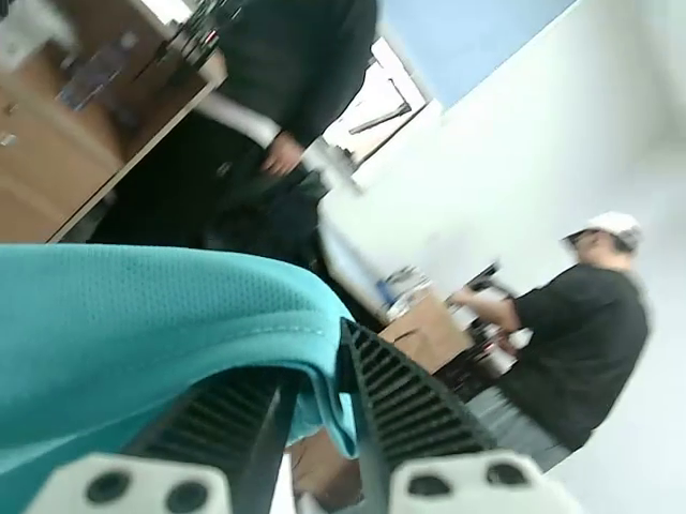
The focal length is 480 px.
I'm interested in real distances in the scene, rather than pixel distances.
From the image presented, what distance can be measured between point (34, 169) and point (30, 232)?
6.63 inches

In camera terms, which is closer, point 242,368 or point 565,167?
point 242,368

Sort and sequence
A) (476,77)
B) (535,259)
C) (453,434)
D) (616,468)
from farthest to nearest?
(535,259)
(476,77)
(616,468)
(453,434)

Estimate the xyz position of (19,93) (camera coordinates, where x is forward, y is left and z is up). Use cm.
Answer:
(109.9, 76.0, 37.4)

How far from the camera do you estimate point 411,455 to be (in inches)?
3.20

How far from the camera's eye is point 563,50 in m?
2.716

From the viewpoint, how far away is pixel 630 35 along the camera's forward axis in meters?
2.747

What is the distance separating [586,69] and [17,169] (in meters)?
2.834

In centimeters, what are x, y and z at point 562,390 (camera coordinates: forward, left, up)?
(150.2, -64.6, -41.2)

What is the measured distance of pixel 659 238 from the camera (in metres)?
2.806

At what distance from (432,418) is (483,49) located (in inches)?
113.13

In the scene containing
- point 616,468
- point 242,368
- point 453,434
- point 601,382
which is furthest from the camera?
point 616,468

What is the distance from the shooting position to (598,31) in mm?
2702

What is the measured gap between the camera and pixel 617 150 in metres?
3.067

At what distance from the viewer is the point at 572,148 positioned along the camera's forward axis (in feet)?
9.792

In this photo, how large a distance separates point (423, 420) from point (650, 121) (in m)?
3.581

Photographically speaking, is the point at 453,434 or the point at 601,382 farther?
the point at 601,382

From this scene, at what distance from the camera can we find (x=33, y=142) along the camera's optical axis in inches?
45.16

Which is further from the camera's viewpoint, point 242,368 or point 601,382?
point 601,382

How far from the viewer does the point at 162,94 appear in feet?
5.063

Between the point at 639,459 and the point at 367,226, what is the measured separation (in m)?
1.788

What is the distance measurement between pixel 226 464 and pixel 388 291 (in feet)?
7.986

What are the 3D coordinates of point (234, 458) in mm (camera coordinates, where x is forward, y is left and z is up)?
(83, 20, -34)
